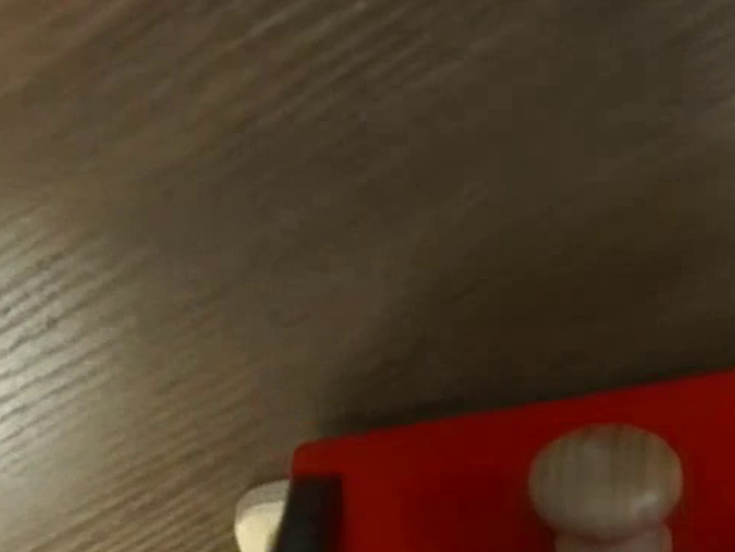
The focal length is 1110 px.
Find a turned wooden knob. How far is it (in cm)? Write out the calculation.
Pixel: (608, 484)
Opposite edges: (534, 507), (673, 507)
Span in pixels = 673 - 534 = 139 px
Real span: about 2.2 cm
Distance from the camera = focal length * real span / span in pixels = 1110 * 2.2 / 139 = 17.6 cm
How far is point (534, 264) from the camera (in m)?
0.21
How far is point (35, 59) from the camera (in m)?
0.19
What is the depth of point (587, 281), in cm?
21.5
